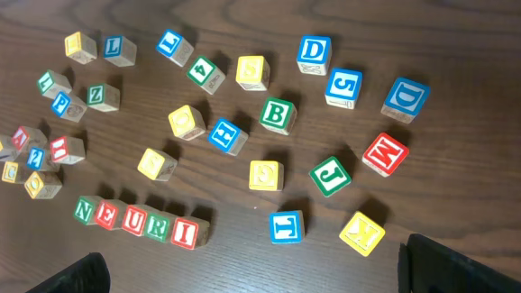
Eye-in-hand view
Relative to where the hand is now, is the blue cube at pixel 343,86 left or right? right
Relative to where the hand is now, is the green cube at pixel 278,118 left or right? right
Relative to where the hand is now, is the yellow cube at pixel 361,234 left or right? right
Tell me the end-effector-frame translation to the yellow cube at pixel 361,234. 10.6 centimetres right, 10.2 centimetres down, 14.4 centimetres forward
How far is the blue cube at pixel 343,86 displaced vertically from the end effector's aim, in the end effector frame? 1.8 centimetres up
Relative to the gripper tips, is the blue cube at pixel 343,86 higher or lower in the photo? higher
